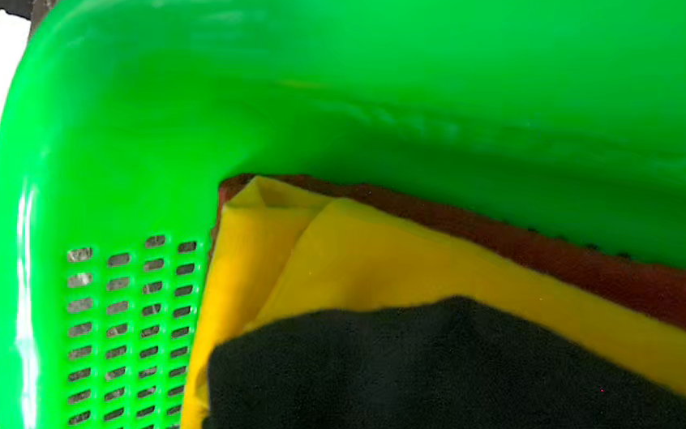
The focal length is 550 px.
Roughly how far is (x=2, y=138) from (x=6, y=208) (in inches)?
0.63

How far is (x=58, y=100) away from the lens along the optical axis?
0.339 feet

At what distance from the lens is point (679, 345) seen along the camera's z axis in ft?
0.392

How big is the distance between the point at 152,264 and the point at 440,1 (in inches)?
4.87

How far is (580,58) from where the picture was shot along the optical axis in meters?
0.072

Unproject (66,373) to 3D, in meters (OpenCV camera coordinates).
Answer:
(-0.079, 0.043, 0.141)

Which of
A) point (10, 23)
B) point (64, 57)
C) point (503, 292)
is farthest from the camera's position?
point (10, 23)

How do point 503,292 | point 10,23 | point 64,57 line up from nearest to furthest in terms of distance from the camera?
point 64,57 → point 503,292 → point 10,23

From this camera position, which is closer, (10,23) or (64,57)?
(64,57)

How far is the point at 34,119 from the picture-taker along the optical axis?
4.19 inches

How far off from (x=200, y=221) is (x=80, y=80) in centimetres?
6.6

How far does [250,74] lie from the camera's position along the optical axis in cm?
9.4

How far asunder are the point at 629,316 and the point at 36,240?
5.04 inches

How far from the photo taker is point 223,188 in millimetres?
154

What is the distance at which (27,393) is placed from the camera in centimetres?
13.5

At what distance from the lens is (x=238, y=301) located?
0.526 ft

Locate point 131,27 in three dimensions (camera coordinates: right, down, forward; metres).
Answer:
(-0.040, -0.033, 0.097)

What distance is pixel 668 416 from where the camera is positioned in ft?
0.372

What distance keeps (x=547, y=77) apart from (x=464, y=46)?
0.035 ft

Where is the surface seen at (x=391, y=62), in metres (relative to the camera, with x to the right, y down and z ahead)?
(0.006, -0.020, 0.083)
